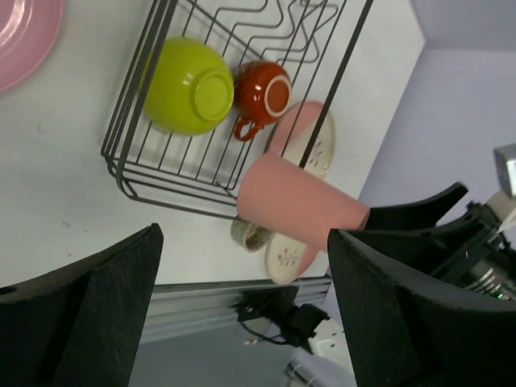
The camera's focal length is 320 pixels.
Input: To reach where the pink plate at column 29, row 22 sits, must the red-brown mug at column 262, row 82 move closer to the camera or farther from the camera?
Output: Closer.
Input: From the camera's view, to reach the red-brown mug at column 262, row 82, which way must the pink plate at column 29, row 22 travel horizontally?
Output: Right.
